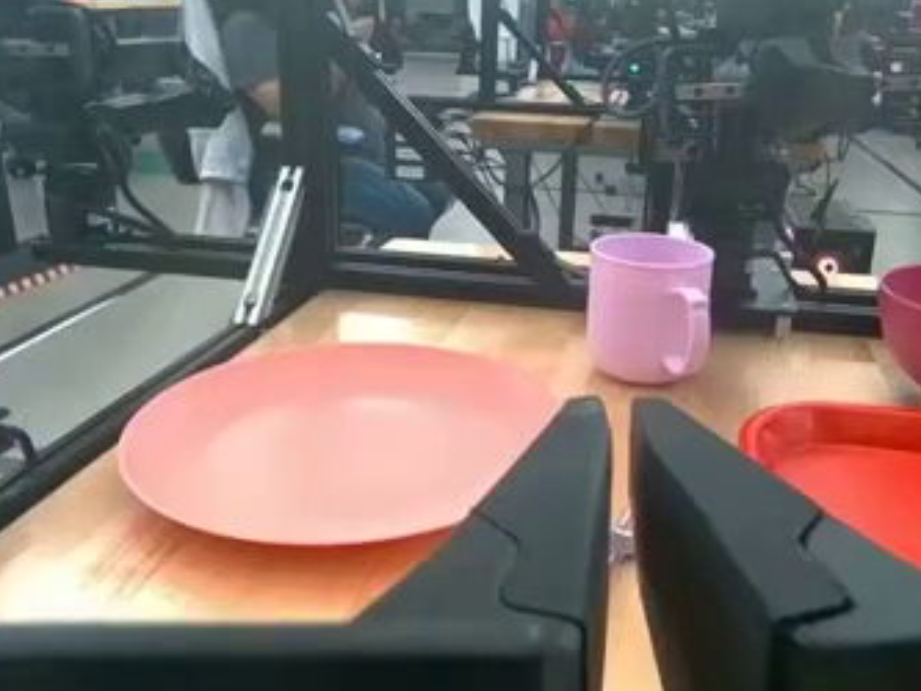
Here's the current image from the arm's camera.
If the robot was trying to centre the pale pink mug, did its aim overshoot to the left?
Answer:
yes
Would the pale pink mug appear on the left or right if this photo were shown mirrored?
Answer:
left
